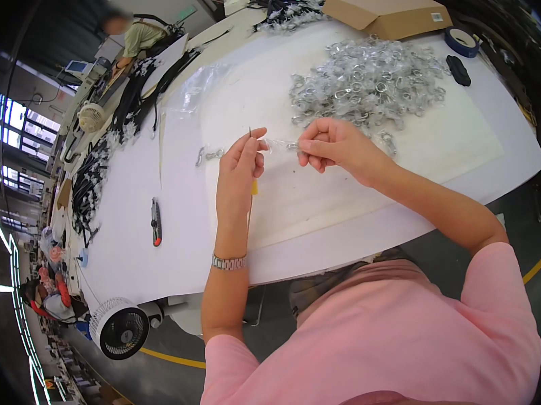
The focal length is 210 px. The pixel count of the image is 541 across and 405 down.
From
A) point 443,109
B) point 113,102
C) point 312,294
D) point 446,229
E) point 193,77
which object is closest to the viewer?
point 446,229

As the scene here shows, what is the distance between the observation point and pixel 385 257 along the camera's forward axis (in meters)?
0.457

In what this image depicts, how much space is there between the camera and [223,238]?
0.337 meters

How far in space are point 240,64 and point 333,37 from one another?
31.2cm

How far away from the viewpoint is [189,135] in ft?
1.929

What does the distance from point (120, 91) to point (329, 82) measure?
1.399 meters

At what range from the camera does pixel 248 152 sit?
1.101ft

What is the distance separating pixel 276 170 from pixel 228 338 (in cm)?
34.4

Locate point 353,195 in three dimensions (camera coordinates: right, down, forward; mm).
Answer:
(148, -14, 353)

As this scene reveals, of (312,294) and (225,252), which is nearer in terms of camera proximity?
(225,252)

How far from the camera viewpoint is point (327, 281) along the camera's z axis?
1.540 ft

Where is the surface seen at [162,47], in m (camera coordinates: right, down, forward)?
(-0.847, -1.186, 1.092)

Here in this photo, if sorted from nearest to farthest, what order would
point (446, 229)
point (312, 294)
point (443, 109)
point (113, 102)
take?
point (446, 229) < point (443, 109) < point (312, 294) < point (113, 102)

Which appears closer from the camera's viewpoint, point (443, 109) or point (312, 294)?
point (443, 109)

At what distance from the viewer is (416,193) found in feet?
0.790

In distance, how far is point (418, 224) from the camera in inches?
11.89

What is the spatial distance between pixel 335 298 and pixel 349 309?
2.19 inches

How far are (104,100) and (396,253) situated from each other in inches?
75.25

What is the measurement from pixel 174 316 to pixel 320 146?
0.985 m

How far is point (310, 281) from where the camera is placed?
19.57 inches

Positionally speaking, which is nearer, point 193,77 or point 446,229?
point 446,229

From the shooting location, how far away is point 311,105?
41.2 cm

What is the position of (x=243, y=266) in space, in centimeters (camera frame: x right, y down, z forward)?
(-4.9, 11.4, 35.7)
